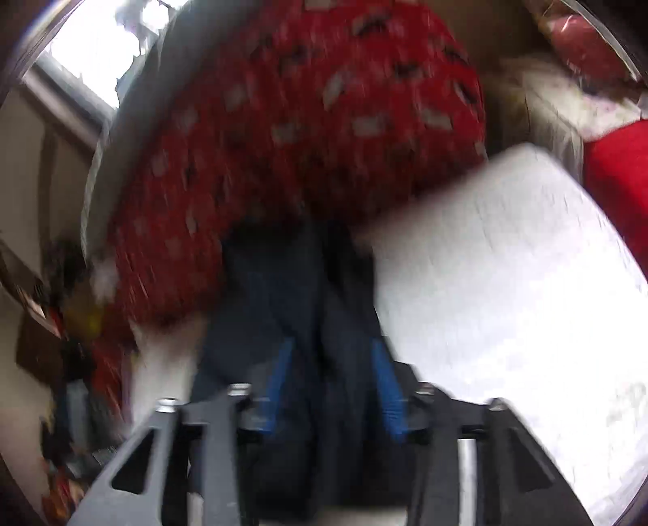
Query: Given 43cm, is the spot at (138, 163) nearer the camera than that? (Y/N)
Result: Y
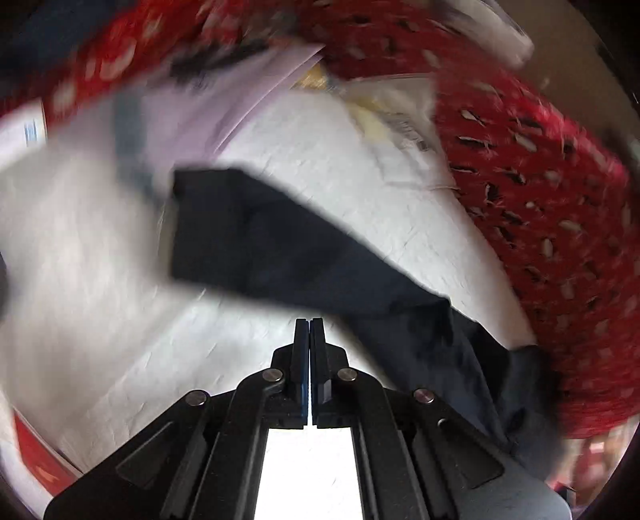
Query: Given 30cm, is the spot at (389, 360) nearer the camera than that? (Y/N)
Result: Y
